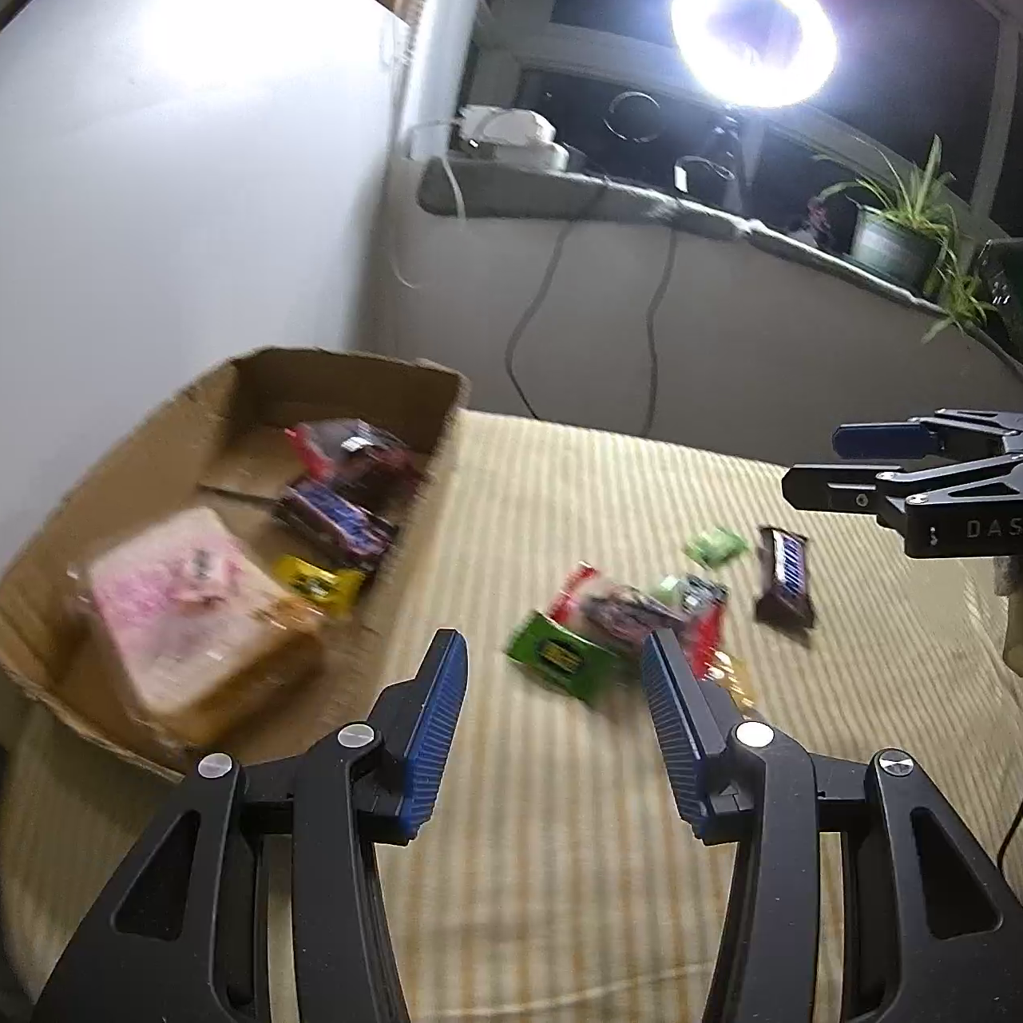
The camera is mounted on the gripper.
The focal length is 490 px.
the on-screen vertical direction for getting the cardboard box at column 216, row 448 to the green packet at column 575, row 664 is down
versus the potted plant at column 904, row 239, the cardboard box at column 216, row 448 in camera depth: closer
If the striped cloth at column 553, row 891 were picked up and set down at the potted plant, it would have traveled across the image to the right.
